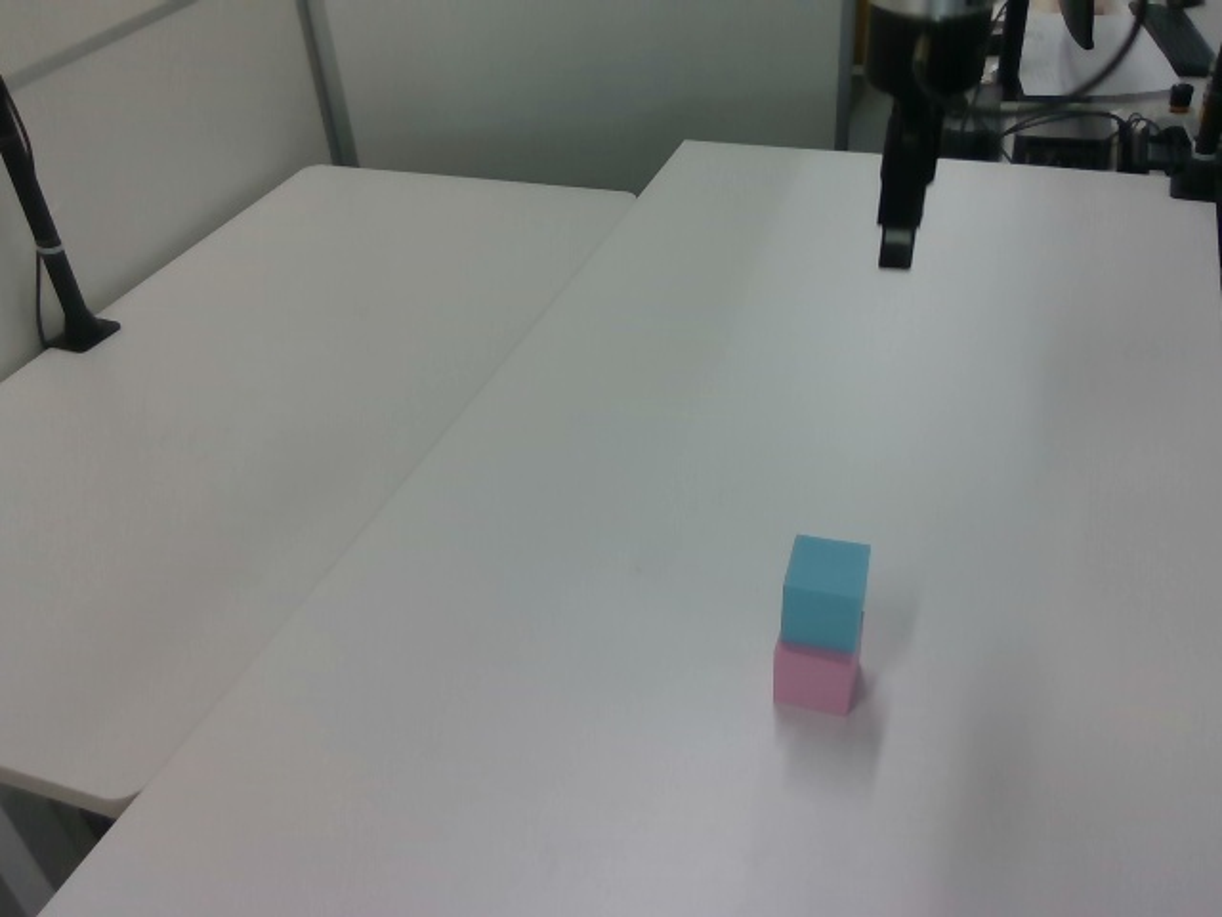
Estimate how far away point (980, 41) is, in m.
0.708
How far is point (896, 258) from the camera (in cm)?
77.9
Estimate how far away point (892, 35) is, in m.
0.708
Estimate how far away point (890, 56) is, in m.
0.716
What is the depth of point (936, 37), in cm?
69.7
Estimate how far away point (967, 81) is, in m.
0.720
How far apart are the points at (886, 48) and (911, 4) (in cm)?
3.6
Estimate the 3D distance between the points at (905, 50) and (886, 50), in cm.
1.3
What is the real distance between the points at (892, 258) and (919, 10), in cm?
15.8
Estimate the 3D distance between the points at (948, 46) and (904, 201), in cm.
16.8
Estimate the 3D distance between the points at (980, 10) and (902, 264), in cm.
16.2
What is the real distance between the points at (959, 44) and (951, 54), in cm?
0.7
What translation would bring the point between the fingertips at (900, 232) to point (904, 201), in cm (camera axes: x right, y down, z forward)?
1.1, -2.9, 3.1
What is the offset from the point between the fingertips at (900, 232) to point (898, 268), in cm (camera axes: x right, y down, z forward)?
-1.0, 3.2, -3.6
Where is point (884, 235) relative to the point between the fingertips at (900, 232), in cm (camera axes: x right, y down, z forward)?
-2.2, 1.2, -4.9
